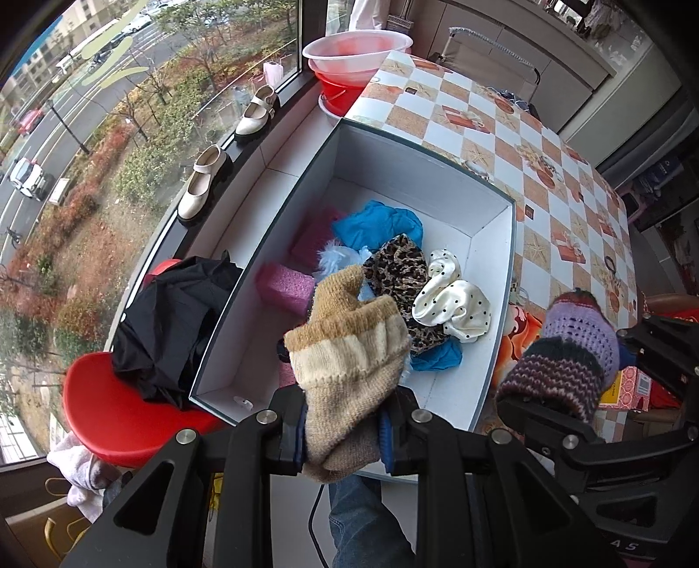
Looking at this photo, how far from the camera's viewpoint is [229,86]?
164.4 cm

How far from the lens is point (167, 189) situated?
1359 millimetres

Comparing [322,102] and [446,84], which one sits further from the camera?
[322,102]

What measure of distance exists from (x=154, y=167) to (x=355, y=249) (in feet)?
6.514

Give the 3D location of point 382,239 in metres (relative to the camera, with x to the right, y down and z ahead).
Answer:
(0.036, -0.054, 0.244)

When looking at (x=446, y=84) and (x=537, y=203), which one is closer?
(x=537, y=203)

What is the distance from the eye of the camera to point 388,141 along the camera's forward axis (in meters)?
0.233

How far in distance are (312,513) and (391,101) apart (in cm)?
111.7

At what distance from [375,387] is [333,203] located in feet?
0.875

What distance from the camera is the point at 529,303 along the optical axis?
30.8 cm

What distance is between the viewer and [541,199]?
361 mm

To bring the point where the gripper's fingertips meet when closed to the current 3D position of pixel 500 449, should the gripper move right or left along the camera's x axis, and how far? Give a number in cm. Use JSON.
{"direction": "right", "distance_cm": 4.5}

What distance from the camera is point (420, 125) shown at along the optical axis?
360 millimetres

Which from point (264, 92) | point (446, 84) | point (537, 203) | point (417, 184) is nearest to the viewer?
point (417, 184)

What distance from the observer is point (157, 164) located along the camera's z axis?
4.602ft

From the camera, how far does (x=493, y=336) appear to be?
19.7 centimetres

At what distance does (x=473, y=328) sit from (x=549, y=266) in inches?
10.26

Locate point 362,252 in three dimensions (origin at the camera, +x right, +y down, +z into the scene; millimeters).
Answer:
(17, -41, 237)

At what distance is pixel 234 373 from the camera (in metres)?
0.242

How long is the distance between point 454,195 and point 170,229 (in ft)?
2.399

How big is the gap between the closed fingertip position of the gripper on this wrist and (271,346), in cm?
14.8

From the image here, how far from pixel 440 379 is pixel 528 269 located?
0.723 ft

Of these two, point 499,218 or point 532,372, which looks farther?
point 499,218

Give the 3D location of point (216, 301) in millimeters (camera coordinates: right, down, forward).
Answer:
(-221, 5, 435)

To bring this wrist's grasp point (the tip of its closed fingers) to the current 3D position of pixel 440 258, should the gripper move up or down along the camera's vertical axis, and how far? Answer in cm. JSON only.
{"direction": "up", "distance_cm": 6.9}

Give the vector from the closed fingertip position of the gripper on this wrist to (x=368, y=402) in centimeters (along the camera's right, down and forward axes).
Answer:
(0.8, -0.3, -5.4)

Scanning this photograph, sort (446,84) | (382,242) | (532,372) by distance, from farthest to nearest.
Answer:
1. (446,84)
2. (382,242)
3. (532,372)
